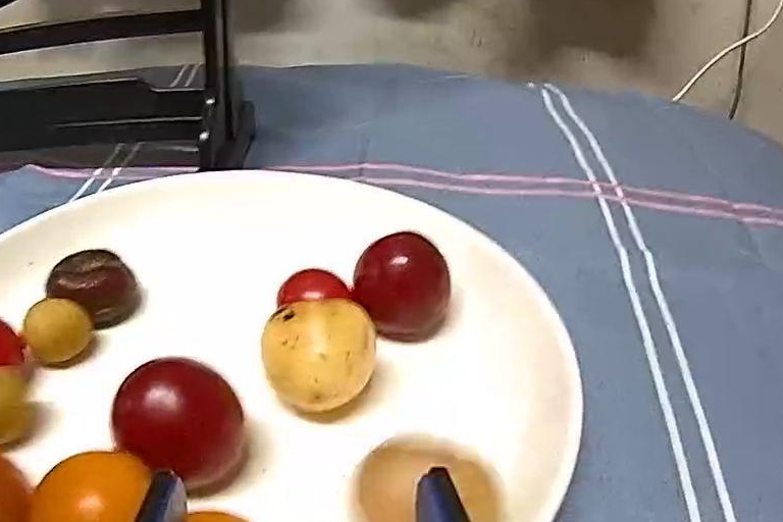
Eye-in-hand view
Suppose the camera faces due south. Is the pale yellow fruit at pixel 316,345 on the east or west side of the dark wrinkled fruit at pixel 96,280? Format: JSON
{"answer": "west"}
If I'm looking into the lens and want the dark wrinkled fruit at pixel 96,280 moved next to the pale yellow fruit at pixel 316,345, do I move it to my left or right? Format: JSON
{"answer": "left"}
